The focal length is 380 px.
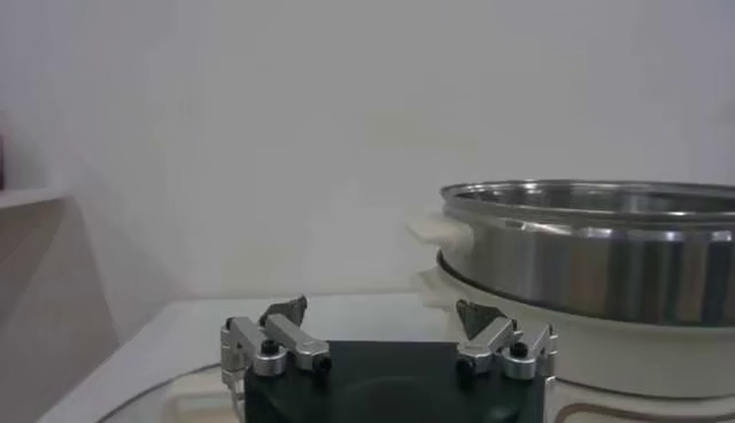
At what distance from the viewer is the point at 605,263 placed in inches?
10.58

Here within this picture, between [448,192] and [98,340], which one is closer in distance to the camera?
[448,192]

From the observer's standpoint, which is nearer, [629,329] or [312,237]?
[629,329]

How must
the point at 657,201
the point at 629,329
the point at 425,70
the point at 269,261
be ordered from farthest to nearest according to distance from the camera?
1. the point at 269,261
2. the point at 425,70
3. the point at 657,201
4. the point at 629,329

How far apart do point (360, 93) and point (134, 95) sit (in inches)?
14.81

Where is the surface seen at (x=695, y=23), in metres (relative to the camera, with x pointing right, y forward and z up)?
(0.557, 0.640, 0.323)

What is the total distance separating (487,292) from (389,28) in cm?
48.5

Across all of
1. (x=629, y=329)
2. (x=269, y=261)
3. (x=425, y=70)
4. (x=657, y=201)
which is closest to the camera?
(x=629, y=329)

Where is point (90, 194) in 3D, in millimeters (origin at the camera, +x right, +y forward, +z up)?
(-491, 658, 32)

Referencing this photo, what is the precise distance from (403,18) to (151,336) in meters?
0.642

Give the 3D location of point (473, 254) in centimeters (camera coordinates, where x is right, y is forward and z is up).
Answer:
(9.1, 33.0, -3.6)

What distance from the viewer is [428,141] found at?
66.7 centimetres

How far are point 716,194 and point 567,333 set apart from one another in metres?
0.240

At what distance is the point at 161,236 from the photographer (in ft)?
2.243

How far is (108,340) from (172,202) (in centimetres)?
31.3

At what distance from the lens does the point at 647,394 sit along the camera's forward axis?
27.4 cm

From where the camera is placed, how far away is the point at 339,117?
2.137 ft

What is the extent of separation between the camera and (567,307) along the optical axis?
0.282m

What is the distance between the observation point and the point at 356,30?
622mm

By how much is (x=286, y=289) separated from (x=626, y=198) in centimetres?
56.3

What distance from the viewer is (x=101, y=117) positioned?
0.630 metres

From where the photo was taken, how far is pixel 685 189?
400mm
